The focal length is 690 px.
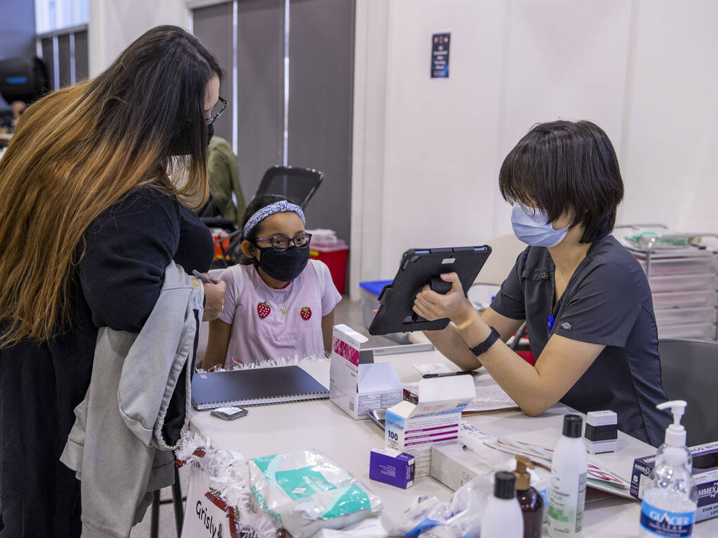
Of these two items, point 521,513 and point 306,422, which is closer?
point 521,513

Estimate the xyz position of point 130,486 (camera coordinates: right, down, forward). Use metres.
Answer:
(-0.48, 0.45, 1.42)

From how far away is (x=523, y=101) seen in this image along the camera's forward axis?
472 cm

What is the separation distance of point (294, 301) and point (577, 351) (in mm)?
1088

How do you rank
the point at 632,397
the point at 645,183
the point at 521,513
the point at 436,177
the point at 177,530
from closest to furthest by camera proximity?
the point at 521,513, the point at 632,397, the point at 177,530, the point at 645,183, the point at 436,177

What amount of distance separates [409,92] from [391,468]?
433cm

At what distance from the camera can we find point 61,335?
55.3 inches

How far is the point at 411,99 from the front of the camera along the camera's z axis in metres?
5.23

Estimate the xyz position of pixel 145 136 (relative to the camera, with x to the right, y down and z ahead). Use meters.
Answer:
(-0.44, -0.27, 1.41)

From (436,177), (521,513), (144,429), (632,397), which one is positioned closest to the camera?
(521,513)

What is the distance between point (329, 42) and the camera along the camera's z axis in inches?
253

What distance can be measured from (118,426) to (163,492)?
1.38 metres

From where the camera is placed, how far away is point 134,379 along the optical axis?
1.35m

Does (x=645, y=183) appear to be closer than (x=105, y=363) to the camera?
No

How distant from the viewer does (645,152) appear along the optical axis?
13.4 feet

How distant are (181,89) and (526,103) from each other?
3.68 meters

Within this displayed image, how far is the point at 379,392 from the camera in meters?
1.60

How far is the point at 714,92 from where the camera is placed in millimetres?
3737

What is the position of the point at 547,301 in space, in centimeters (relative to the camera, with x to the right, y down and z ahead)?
(50, 9, 185)

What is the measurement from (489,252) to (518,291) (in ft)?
1.47

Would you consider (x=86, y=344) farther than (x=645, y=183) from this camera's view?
No

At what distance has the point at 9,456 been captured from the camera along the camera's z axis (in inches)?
56.0

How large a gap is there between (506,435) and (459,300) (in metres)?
0.32
